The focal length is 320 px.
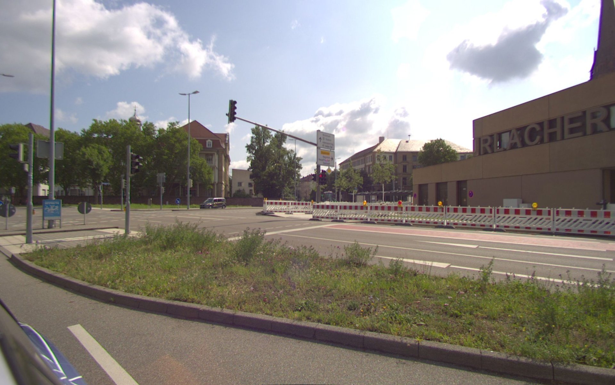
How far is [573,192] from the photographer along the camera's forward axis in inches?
706

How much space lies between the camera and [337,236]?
11.9 m

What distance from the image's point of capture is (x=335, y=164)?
76.6 ft

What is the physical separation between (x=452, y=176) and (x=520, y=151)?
6909 millimetres

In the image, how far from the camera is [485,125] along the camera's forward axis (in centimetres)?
2438

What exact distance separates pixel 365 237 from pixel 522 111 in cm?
1709

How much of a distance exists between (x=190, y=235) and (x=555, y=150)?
21119 millimetres

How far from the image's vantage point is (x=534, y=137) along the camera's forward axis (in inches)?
807

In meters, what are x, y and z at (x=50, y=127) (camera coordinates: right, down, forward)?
(-11.21, -2.74, 14.21)

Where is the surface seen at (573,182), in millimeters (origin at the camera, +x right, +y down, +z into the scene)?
(15191, -487, 17920)

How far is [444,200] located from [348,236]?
21.3 metres

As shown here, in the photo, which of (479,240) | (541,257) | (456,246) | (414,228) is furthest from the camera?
(414,228)

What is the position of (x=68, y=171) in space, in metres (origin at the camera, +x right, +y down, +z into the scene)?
(-49.84, -4.18, 67.94)

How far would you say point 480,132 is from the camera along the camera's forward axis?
81.3ft

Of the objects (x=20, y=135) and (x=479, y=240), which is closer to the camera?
(x=479, y=240)

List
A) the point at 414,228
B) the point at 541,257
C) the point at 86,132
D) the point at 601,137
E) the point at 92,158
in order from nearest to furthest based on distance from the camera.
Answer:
the point at 541,257 < the point at 414,228 < the point at 601,137 < the point at 92,158 < the point at 86,132

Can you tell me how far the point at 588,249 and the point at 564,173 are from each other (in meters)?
12.4

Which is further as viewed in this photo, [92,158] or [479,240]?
[92,158]

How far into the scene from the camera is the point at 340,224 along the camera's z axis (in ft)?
56.6

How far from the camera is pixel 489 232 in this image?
13.4 m

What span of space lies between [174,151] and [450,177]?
59.0m

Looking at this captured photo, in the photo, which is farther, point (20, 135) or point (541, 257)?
point (20, 135)

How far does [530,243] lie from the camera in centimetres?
996
